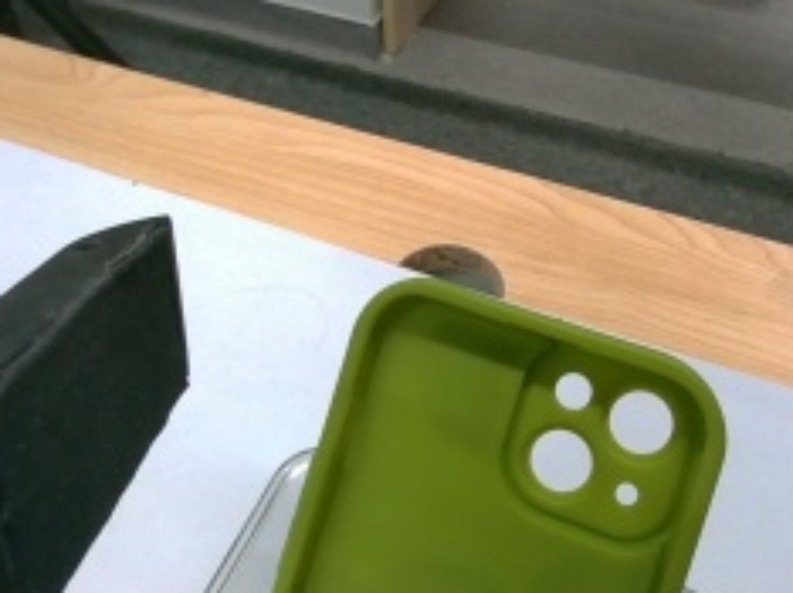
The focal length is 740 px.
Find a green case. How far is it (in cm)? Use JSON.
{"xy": [449, 520], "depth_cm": 15.2}
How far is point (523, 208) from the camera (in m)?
0.359
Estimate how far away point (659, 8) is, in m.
1.759
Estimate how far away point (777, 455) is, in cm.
24.5
